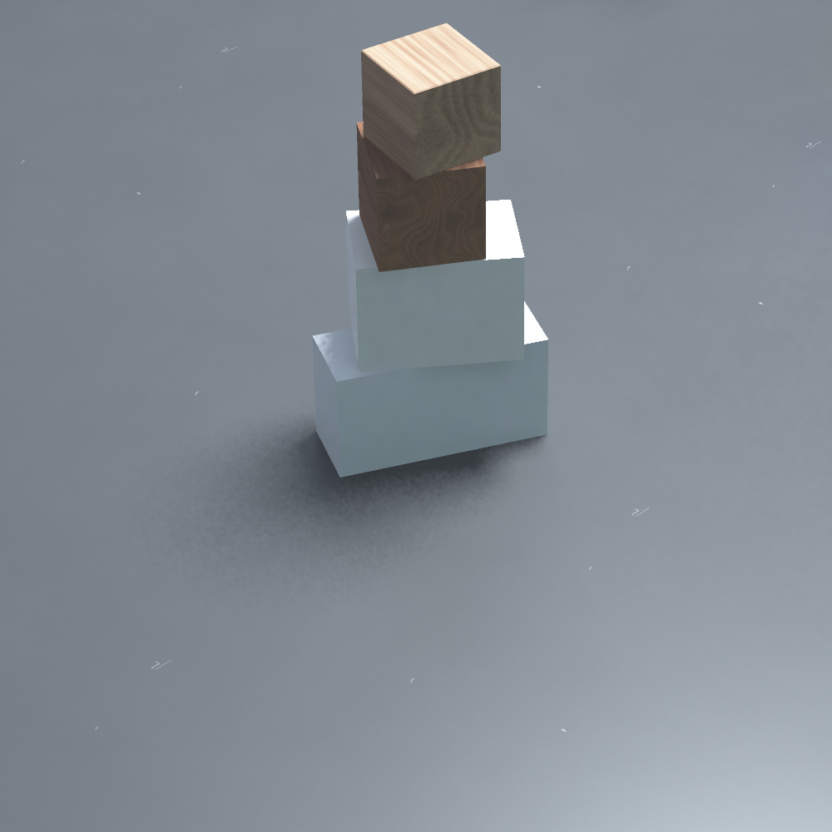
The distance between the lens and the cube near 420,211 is 130 cm.
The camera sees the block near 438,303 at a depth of 133 cm.
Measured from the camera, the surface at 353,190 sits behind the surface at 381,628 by 25 cm.
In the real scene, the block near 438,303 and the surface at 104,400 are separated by 17 cm, point to point.
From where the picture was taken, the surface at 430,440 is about 137 cm away.
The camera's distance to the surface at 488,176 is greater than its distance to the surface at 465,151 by 26 cm.
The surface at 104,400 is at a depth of 141 cm.
